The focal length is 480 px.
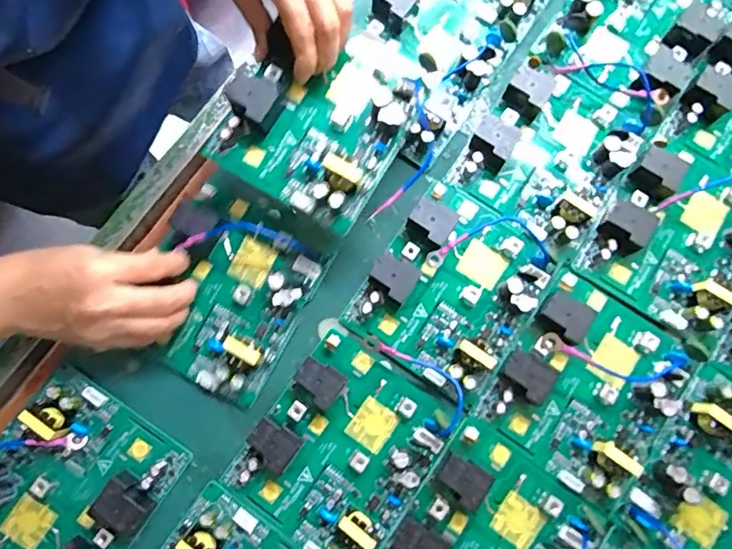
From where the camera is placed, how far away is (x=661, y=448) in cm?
33.5

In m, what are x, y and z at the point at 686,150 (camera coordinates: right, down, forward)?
(0.252, -0.098, 0.380)

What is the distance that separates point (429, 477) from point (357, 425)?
0.061m

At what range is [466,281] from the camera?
1.174 feet

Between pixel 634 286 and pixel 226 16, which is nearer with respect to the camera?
pixel 634 286

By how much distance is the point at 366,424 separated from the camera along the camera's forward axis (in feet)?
1.111

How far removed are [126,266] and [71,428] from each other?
4.84 inches

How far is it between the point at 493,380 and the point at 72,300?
0.917 ft

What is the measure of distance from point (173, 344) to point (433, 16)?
1.072ft

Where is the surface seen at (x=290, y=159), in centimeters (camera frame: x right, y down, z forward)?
(-5.1, -7.8, 32.8)

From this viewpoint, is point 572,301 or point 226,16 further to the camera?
point 226,16

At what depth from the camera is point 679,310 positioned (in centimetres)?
35.1

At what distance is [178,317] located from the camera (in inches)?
12.80

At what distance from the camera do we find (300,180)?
32.4cm

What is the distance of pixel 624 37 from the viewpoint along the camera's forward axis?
39.4 cm

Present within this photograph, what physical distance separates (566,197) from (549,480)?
201mm

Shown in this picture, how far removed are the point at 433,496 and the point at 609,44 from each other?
37.9 centimetres

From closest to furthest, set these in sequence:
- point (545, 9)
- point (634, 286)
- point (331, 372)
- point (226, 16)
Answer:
point (331, 372) < point (634, 286) < point (545, 9) < point (226, 16)

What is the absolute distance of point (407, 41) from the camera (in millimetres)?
388

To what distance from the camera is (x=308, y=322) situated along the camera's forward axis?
0.353m

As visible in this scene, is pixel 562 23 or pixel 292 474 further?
pixel 562 23

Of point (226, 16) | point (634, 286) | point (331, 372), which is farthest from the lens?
point (226, 16)

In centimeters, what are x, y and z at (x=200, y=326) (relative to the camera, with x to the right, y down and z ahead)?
(-12.0, 3.7, 34.9)
